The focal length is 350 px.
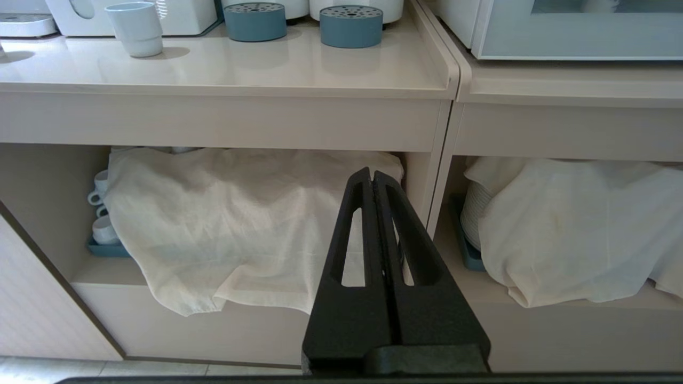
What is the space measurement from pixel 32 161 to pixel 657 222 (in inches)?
51.09

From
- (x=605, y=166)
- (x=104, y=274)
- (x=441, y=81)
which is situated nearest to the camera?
(x=441, y=81)

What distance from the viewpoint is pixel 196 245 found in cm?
82.3

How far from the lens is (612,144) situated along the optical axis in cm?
51.5

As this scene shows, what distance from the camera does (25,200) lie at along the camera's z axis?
28.17 inches

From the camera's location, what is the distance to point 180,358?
1.048 meters

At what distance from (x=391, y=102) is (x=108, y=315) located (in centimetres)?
92.8

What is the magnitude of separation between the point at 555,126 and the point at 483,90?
0.408 feet

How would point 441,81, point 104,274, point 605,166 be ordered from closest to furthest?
point 441,81 < point 605,166 < point 104,274

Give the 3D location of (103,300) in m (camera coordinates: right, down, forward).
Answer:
(-0.600, 0.268, 0.867)

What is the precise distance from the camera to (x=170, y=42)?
669 mm

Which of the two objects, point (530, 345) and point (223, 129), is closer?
point (223, 129)

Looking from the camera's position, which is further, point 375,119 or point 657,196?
point 657,196

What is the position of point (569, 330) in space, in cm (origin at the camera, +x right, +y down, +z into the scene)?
(55.6, 33.2, 83.3)

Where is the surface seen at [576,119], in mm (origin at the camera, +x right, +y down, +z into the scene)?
(335, -107, 490)

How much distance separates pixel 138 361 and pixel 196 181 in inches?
25.91

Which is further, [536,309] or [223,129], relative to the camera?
[536,309]

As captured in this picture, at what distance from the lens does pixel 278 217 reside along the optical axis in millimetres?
770

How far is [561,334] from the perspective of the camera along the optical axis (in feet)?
2.772

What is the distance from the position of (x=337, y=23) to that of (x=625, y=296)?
34.07 inches

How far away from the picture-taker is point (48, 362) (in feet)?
3.429

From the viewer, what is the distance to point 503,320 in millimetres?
821
